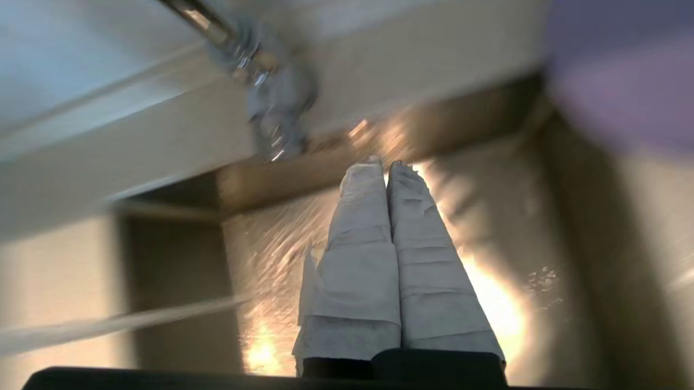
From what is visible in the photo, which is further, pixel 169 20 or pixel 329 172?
pixel 329 172

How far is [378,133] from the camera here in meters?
0.39

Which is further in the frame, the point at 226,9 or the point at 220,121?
the point at 220,121

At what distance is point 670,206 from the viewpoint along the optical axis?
27.5 centimetres

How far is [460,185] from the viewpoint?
539mm

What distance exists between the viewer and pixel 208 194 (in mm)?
472

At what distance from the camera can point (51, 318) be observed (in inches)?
16.28

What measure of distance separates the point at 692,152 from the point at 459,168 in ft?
0.97

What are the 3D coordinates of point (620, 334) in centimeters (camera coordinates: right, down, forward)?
(28.6, 14.6, 37.7)

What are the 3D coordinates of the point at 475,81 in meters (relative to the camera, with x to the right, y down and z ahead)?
(0.114, -0.100, 0.322)

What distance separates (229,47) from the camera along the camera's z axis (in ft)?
0.87

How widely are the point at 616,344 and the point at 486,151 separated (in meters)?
0.28

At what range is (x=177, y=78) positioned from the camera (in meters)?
0.36

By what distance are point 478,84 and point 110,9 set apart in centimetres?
30.6

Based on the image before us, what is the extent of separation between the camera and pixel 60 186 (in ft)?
1.38

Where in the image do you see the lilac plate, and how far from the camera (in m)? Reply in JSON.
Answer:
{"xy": [632, 84], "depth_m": 0.271}

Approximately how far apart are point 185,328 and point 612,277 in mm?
511

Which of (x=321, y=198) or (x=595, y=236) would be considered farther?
(x=321, y=198)
